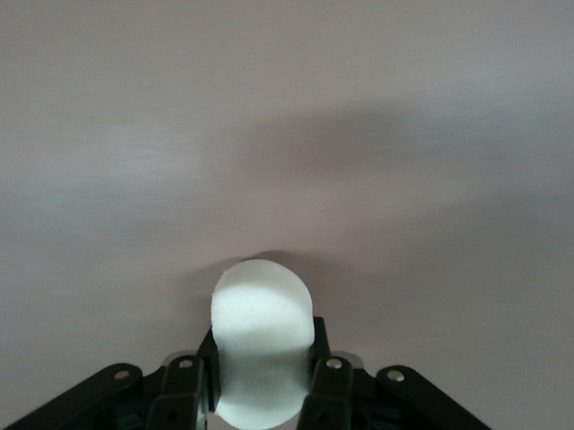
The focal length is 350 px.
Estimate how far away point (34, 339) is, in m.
0.17
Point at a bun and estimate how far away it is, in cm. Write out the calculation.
Location: (262, 336)
Opposite edges: (215, 344), (312, 344)
Span in the image = 312 - 215 = 97 px
Real span ≈ 3.8 cm
Depth = focal length · real span / span in the image = 350 · 3.8 / 97 = 13.7 cm
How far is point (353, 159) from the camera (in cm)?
15.8
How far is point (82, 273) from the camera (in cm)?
16.5
